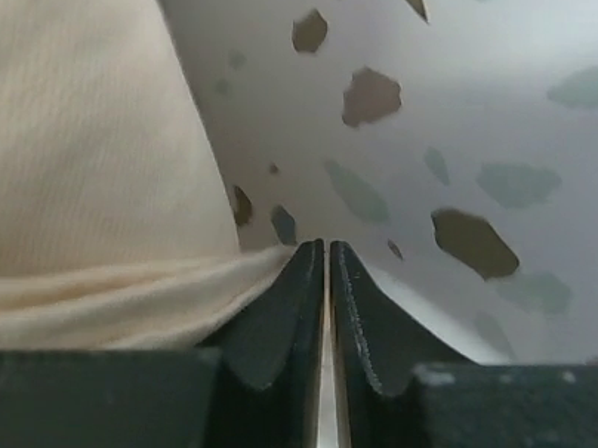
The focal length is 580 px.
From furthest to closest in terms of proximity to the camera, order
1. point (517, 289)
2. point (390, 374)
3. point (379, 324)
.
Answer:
point (517, 289)
point (379, 324)
point (390, 374)

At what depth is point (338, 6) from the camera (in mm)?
117

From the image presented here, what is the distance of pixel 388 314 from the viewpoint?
9.6 centimetres

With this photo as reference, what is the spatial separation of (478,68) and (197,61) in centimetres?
9.6

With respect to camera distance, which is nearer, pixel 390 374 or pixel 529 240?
pixel 390 374

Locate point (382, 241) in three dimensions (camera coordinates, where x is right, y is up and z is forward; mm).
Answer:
(21, -4, 146)

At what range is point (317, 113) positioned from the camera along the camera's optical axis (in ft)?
0.46

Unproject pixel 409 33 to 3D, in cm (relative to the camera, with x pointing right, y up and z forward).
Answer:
(2.1, 3.6, 10.7)

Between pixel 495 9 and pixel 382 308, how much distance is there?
53mm

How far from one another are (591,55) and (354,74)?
0.170 ft

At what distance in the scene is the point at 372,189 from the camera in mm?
139

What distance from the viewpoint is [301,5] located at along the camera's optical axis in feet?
0.41

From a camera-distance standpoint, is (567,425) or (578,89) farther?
(578,89)

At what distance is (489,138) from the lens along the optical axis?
10.5 centimetres

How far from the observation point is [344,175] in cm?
14.4

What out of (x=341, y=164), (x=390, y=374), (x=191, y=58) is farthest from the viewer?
(x=191, y=58)

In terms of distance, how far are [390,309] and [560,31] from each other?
0.05 metres

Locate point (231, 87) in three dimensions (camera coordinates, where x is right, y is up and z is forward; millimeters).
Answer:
(-19, 38, 163)

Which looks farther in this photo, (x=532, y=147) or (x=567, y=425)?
(x=532, y=147)

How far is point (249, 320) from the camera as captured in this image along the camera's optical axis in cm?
9.5

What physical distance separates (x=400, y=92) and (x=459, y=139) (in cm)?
1.6

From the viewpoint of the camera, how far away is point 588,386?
3.3cm

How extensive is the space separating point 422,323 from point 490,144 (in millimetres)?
37
